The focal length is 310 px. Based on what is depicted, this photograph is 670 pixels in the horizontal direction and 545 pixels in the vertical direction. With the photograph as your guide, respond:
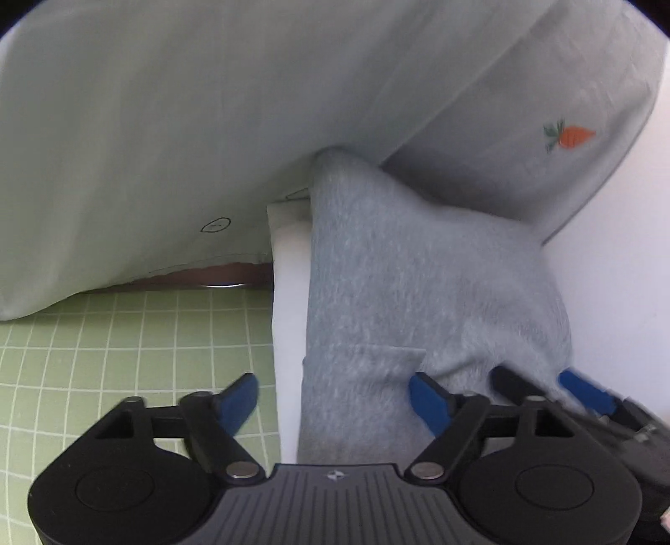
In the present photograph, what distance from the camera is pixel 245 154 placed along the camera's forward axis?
212mm

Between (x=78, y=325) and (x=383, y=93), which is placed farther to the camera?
(x=78, y=325)

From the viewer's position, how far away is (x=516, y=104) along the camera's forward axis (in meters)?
0.187

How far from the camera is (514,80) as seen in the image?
0.546 feet

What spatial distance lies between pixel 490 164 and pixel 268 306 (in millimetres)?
282

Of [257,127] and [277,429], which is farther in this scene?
[277,429]

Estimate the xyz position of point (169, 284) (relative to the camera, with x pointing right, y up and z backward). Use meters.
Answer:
(-0.191, 0.016, -0.321)

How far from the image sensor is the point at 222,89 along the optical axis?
0.157 meters

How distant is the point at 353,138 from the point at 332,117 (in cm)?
2.8

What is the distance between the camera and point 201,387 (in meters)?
0.255

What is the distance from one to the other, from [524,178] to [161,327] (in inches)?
16.39

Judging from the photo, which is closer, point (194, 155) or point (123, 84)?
point (123, 84)

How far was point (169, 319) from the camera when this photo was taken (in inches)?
11.48

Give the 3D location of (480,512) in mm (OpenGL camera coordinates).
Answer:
(27, -40, -42)

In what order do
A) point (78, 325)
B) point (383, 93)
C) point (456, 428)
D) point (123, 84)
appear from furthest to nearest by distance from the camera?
point (78, 325) > point (383, 93) > point (123, 84) > point (456, 428)

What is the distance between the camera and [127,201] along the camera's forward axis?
0.209 metres

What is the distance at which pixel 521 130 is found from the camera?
0.212 m

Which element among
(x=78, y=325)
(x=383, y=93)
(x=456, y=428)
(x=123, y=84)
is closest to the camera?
(x=456, y=428)

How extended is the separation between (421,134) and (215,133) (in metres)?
0.165

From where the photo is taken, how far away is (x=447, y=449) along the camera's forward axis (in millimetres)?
66

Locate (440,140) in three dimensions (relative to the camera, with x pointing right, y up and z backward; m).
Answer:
(0.092, 0.138, -0.232)

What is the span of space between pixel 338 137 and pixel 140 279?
27.1cm

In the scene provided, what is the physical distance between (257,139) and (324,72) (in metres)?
0.071
